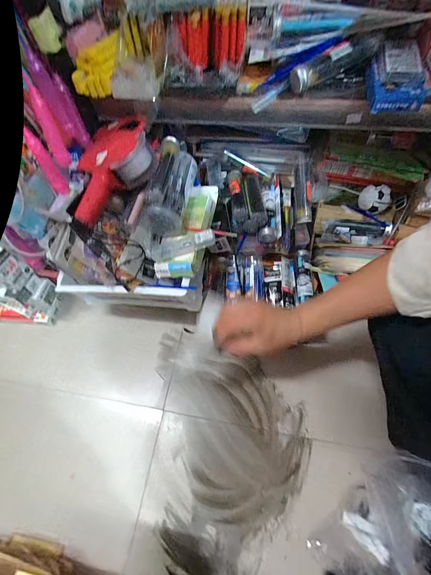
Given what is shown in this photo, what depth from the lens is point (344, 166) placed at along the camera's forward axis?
0.51 meters

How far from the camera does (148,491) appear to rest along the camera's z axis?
0.49 meters

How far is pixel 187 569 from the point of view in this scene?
439mm

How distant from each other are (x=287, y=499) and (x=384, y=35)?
76.1cm

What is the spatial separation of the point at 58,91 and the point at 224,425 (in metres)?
0.66

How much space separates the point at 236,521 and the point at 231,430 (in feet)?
0.47

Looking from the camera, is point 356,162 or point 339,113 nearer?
point 339,113

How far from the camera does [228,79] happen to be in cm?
38.7

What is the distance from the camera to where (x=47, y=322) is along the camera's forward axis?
0.67 meters

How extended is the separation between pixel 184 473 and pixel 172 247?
43.5cm

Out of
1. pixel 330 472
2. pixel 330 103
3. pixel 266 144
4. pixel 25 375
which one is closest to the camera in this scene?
pixel 330 103

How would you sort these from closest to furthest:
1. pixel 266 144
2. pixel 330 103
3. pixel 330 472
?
1. pixel 330 103
2. pixel 330 472
3. pixel 266 144

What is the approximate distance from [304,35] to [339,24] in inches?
1.92

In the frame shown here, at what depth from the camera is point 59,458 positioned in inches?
21.13

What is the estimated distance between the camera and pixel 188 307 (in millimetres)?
535

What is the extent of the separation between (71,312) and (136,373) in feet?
0.78

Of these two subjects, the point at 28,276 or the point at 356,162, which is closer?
the point at 356,162

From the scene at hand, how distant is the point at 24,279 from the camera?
0.57 m

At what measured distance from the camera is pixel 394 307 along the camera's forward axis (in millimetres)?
323

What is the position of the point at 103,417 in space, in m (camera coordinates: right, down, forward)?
(-0.259, 0.300, 0.598)

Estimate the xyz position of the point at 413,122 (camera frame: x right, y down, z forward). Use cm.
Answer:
(30.4, -25.4, 39.7)

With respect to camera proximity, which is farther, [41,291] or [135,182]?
[41,291]

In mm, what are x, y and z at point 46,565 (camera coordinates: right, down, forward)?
(-272, 446, 416)
